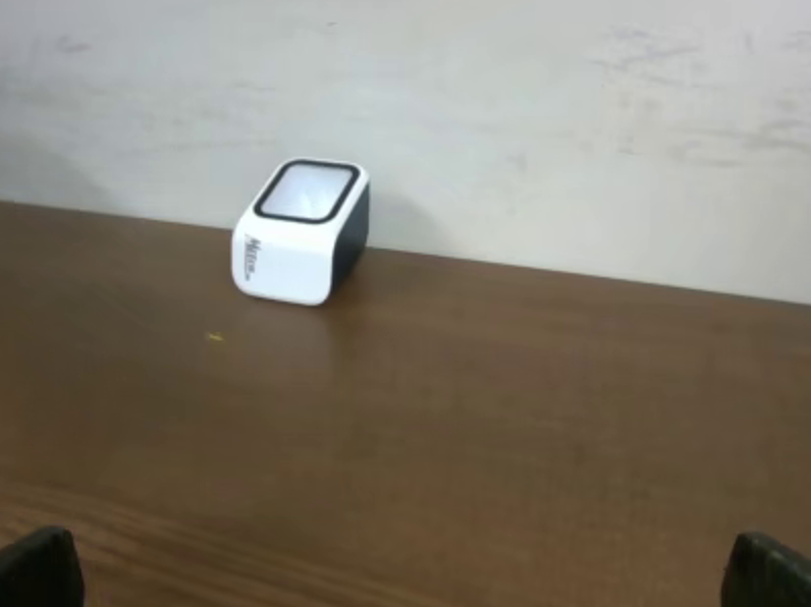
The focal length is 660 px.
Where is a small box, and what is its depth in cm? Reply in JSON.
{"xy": [304, 225], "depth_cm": 53.5}
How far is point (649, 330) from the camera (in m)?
0.525
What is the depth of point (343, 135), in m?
0.616
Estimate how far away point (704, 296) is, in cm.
57.9
